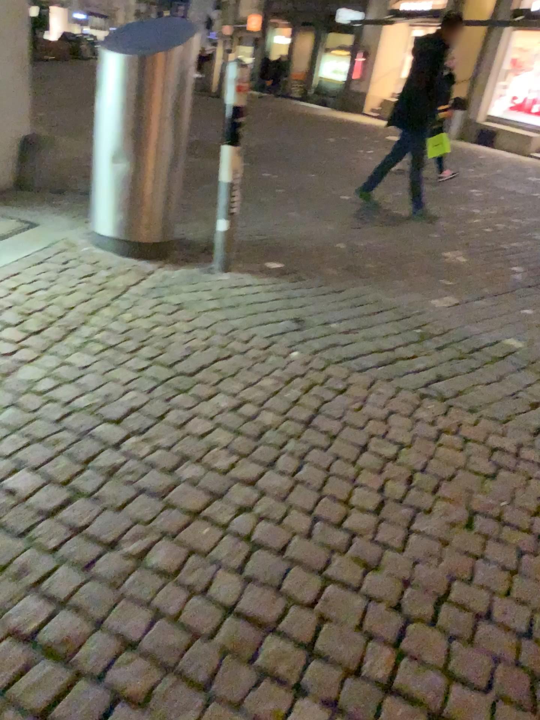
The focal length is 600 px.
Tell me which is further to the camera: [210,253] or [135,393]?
[210,253]

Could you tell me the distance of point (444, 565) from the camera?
1.74 m

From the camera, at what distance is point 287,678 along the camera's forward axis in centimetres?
135

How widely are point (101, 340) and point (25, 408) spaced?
1.92 feet

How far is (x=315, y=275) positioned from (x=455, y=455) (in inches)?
75.8

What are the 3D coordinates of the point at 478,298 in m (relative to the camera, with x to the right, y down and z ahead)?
(1.39, -0.36, 3.99)

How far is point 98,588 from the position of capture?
4.86ft

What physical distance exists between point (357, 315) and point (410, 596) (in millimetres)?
1988

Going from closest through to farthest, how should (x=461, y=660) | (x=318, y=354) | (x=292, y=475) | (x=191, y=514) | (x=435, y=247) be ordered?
(x=461, y=660) → (x=191, y=514) → (x=292, y=475) → (x=318, y=354) → (x=435, y=247)

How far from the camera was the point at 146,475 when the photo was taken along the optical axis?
74.1 inches

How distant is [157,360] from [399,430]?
3.40ft

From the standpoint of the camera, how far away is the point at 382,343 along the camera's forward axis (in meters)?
3.09

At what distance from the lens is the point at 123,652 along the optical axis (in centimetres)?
134

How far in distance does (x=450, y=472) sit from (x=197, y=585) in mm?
1051

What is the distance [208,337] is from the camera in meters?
2.80

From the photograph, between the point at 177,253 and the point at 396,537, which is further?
the point at 177,253

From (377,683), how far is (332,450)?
0.90 metres

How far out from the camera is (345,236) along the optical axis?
4.89 metres

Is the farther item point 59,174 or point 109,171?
point 59,174

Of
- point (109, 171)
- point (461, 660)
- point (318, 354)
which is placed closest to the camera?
point (461, 660)

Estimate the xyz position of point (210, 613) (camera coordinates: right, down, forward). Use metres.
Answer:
(-0.14, 0.64, 1.47)

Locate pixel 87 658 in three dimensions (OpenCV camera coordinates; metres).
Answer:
(-0.40, 0.67, 1.31)

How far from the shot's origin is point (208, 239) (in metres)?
4.13
